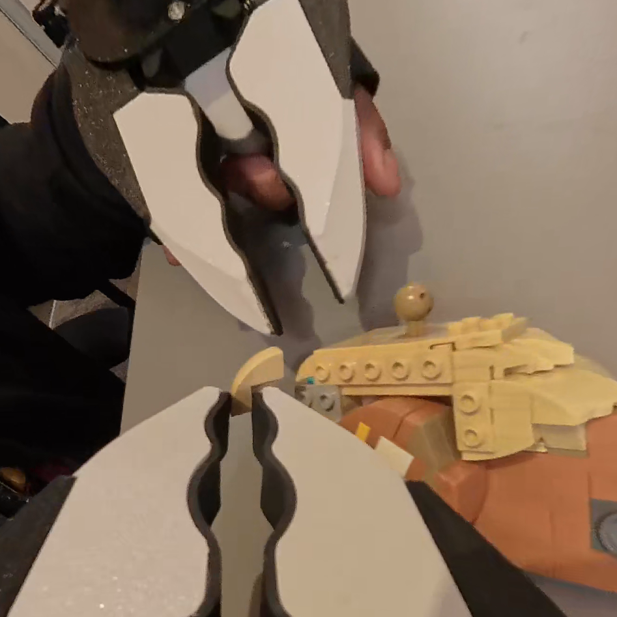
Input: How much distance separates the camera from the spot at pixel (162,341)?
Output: 28.4 cm
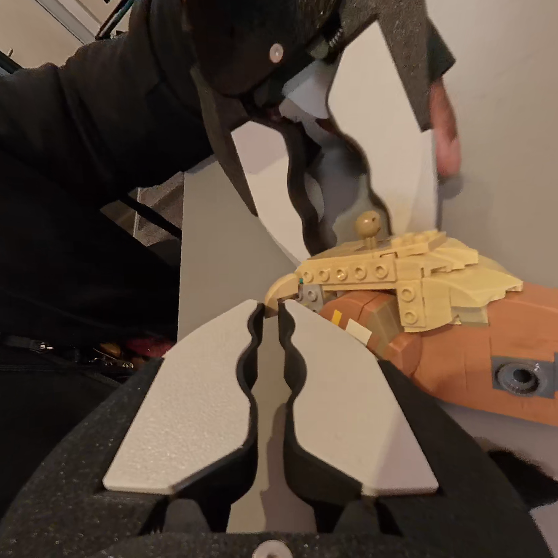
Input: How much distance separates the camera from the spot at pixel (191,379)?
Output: 8.4 cm
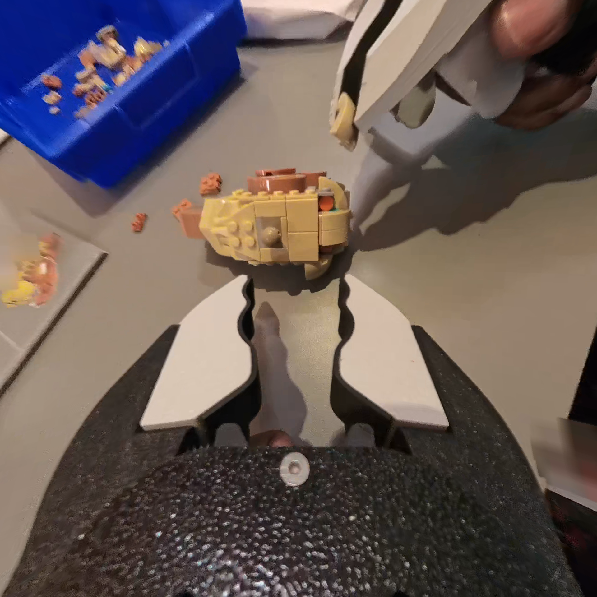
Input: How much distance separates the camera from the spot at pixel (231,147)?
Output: 22.4 cm
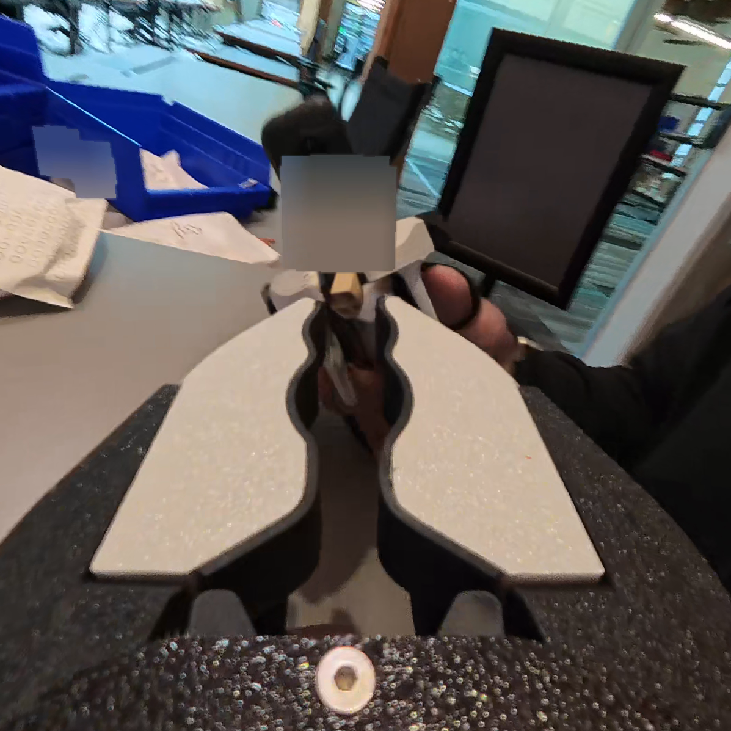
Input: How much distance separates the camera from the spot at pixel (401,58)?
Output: 132.3 cm
